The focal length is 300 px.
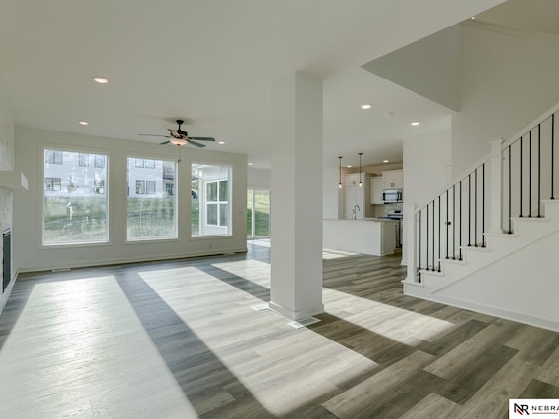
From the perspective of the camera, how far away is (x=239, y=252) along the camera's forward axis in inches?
327

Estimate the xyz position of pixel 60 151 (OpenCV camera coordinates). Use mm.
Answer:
(-4552, -1204, 5978)

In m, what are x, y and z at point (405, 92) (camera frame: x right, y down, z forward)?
(1.71, -1.60, 4.09)

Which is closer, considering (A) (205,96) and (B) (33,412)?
(B) (33,412)

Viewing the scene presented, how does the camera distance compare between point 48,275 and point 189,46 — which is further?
point 48,275

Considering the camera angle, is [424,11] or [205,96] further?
[205,96]

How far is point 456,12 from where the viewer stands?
95.1 inches

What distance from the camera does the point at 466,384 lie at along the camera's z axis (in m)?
2.12

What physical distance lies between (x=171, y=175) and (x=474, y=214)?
6506 mm

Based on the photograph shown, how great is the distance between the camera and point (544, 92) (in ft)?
14.3

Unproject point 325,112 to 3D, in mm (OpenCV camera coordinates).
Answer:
(737, -1566, 4776)

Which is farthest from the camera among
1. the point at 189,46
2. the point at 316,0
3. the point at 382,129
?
the point at 382,129

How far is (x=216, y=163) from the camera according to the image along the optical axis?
26.7ft

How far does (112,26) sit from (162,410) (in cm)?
303

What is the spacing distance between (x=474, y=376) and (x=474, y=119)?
165 inches

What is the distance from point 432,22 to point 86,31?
9.93 ft

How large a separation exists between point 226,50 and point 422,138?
200 inches

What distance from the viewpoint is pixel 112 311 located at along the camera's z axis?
3479 mm

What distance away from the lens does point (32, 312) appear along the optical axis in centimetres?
341

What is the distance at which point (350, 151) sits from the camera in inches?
319

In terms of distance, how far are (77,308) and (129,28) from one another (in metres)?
3.20

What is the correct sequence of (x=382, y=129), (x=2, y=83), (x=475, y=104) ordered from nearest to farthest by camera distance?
(x=2, y=83)
(x=475, y=104)
(x=382, y=129)

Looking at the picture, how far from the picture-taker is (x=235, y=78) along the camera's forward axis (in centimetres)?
358
